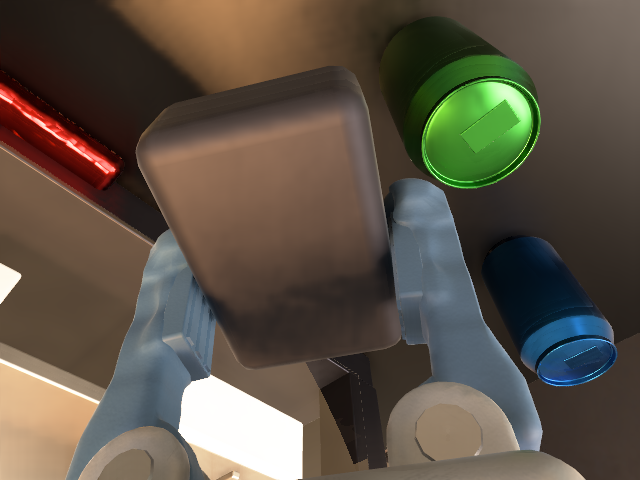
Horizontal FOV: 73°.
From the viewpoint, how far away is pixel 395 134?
325 mm

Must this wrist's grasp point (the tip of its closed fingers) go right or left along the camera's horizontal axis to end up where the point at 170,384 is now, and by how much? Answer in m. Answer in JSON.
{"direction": "left", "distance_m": 0.025}

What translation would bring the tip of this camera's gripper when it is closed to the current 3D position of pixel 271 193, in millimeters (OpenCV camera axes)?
(-4, -9, -36)

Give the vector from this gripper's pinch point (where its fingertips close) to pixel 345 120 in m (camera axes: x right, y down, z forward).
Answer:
(0.011, -0.021, -0.044)

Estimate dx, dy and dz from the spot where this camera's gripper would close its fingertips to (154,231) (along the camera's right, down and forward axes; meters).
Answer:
(-0.126, -0.006, 0.220)

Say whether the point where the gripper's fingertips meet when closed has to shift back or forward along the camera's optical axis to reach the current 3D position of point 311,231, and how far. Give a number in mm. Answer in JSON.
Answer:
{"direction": "back", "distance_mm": 31}

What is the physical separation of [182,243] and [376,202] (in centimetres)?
4.3

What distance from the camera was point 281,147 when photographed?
0.268 ft

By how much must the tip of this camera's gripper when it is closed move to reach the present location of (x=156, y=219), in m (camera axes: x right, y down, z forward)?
(-0.128, -0.016, 0.230)

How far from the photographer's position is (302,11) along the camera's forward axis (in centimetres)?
27.3

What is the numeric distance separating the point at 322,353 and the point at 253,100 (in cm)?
6.6

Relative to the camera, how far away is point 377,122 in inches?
12.56

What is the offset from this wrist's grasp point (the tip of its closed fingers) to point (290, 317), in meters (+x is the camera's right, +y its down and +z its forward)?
(-0.001, 0.020, -0.016)

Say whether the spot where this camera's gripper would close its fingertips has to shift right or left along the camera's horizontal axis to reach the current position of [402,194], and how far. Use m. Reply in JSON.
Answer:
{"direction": "right", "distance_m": 0.026}

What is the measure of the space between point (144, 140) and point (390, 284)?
63 mm

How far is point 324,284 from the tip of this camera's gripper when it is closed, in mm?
26

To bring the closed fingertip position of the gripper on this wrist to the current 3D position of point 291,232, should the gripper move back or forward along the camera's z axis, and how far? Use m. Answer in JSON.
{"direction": "back", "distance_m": 0.030}

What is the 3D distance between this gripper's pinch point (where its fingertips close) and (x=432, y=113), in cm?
10.5

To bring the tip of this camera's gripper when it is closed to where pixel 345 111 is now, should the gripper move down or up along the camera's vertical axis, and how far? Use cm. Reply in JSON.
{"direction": "up", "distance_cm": 2.3}

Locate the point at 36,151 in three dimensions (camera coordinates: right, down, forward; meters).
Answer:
(-0.198, -0.062, 0.300)
